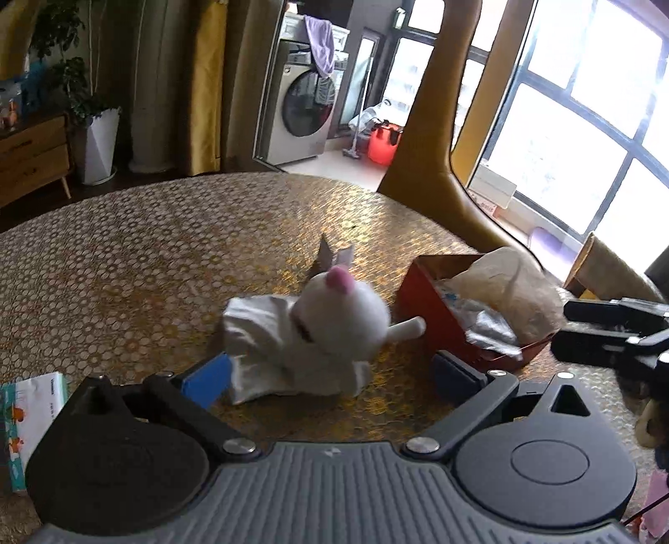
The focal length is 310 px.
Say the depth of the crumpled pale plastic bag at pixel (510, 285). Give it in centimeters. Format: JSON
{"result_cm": 35.9}
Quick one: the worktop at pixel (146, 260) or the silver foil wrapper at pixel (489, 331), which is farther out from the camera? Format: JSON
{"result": "worktop"}
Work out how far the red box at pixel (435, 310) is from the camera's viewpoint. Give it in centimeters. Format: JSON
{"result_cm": 35.4}
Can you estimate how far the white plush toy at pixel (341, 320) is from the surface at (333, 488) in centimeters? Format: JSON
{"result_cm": 22.8}
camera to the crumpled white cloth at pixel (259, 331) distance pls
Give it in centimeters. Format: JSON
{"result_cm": 30.5}
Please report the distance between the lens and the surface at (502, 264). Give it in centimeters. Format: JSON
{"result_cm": 36.9}
